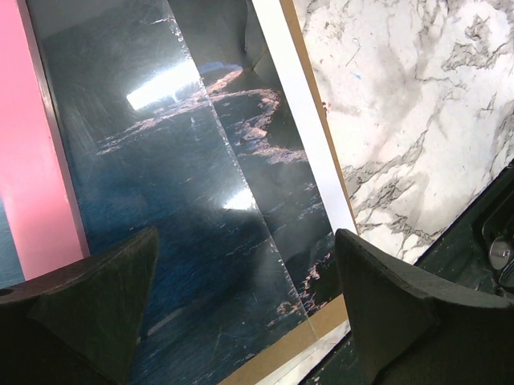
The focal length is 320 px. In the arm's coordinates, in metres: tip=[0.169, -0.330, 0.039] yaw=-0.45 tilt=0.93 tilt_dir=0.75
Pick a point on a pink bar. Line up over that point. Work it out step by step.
Pink bar: pixel (36, 190)
Going straight down, the gripper lands at: (228, 230)
Error right in the picture ≈ -0.086 m
Error up in the picture ≈ 0.021 m
Picture right, in the arm's axes = (cos(yaw), sin(yaw)) = (cos(-0.45), sin(-0.45)) = (0.900, -0.435)
Picture up, in the arm's axes = (-sin(yaw), cos(yaw)) = (0.435, 0.900)
Move = error right · picture right + error up · picture up = -0.086 · (0.900, -0.435) + 0.021 · (0.435, 0.900) = (-0.068, 0.056) m
New position = tip + move = (0.169, -0.330) + (-0.068, 0.056) = (0.101, -0.274) m
Distance to move = √((-0.068)² + 0.056²) = 0.088 m
Already lined up (within 0.02 m)? 0.088 ≥ 0.02, so no
